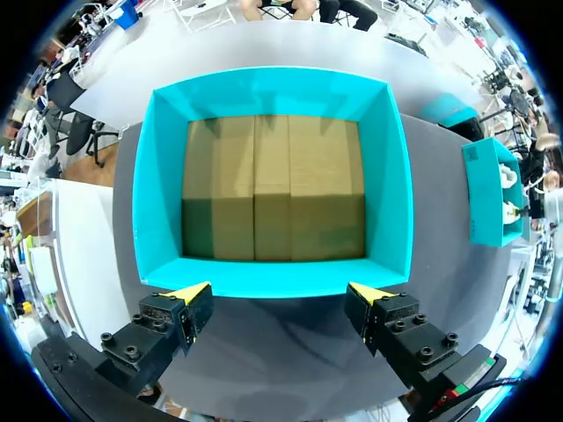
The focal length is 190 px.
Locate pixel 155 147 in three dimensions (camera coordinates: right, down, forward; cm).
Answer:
(-19.6, -10.7, 23.0)

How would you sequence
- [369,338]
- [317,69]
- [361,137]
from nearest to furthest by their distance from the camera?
[369,338]
[317,69]
[361,137]

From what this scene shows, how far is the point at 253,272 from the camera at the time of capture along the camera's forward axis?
27.1 centimetres

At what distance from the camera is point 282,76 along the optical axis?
8.58 inches

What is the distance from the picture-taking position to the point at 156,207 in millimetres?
245

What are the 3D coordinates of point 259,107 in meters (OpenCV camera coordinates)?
(-0.038, -0.200, 0.304)

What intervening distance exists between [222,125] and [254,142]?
3.17 inches

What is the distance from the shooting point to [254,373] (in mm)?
339

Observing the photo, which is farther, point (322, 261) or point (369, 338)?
point (322, 261)

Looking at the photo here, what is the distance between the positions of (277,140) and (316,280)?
0.253 metres

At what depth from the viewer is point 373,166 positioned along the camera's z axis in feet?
0.954

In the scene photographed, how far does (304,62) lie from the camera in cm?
66.5

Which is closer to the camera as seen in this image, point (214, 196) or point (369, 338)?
point (369, 338)

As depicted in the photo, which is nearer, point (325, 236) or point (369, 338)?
point (369, 338)

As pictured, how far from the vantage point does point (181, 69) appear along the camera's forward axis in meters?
0.588

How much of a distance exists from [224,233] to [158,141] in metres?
0.203

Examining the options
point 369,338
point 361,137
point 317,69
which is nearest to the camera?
point 369,338

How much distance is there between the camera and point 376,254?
0.289m

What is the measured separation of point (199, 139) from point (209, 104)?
0.260 feet

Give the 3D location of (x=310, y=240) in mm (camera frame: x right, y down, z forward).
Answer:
(56, 46, 332)

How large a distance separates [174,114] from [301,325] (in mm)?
487

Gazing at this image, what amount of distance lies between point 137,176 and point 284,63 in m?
0.848

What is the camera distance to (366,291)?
8.7 cm
